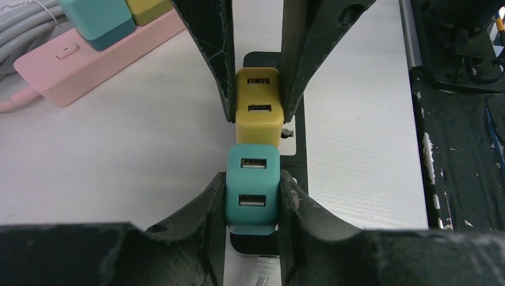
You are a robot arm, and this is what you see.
Cutting a strip off one side of this photo to lose the yellow plug near (260, 114) but keep the adapter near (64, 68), which side should I cut, right or left?
Right

Which way should the adapter slide to get closer to the centre of the photo, right or left?
Right

